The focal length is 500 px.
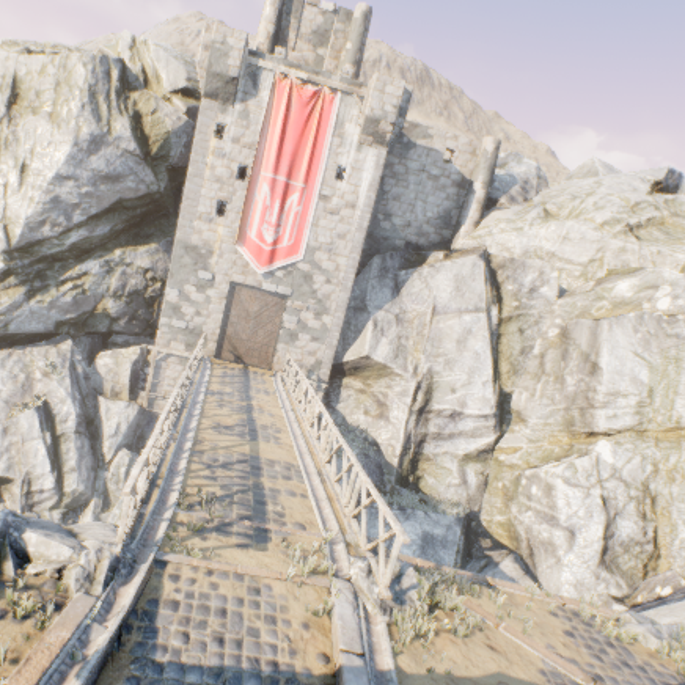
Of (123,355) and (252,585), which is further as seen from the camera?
(123,355)

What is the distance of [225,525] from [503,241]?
78.4 ft

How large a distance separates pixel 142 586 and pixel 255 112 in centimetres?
2226

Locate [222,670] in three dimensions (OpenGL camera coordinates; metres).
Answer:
(-1.56, -4.25, -6.08)

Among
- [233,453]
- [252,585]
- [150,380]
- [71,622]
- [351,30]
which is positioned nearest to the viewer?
[71,622]

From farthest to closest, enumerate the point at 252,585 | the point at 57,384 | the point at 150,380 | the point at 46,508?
the point at 150,380 > the point at 57,384 > the point at 46,508 > the point at 252,585

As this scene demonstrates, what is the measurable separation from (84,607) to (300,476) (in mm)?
6966

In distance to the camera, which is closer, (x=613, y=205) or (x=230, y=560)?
(x=230, y=560)

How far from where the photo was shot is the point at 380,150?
2529 cm

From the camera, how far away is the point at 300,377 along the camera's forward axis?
64.4 ft

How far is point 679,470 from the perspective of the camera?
64.6 ft

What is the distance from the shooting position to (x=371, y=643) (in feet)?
23.2

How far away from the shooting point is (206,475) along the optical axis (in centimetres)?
1092

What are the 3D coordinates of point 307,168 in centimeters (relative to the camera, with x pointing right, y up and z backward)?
(-183, 818, -2452)

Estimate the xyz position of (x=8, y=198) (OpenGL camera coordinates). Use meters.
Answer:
(-15.38, 6.60, -21.85)

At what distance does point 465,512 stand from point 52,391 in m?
19.9

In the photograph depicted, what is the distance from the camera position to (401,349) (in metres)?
26.6

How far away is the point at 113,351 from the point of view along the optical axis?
24977 mm

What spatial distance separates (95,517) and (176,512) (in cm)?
1585

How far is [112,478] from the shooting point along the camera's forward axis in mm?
22471

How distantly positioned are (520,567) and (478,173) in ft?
66.0

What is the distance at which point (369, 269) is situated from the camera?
2870 centimetres

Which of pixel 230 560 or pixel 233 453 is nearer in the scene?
pixel 230 560
